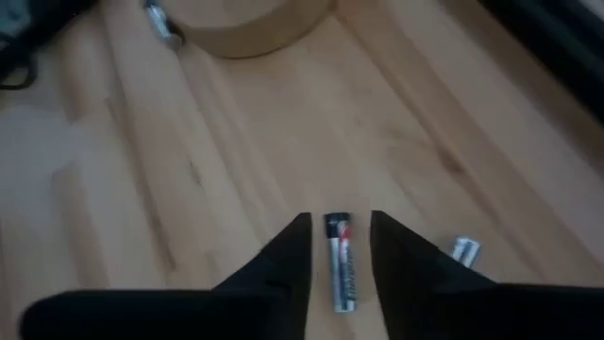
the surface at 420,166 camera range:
16.4 cm
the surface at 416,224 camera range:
15.9 cm
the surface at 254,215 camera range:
18.8 cm
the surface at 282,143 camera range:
19.2 cm
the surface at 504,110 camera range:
15.7 cm
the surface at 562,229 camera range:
14.0 cm
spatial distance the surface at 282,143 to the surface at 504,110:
12.3 cm
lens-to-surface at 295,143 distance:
18.9 cm
